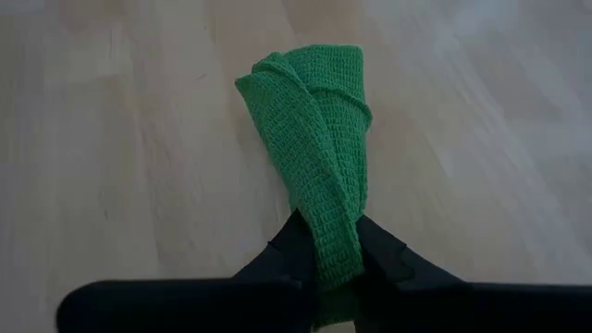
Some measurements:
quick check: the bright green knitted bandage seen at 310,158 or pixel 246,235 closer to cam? the bright green knitted bandage seen at 310,158
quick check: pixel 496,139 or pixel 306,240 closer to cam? pixel 306,240
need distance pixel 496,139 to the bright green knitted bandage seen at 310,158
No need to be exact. roughly 4in
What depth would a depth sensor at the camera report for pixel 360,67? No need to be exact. roughly 5in
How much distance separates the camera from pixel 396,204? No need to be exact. roughly 5in
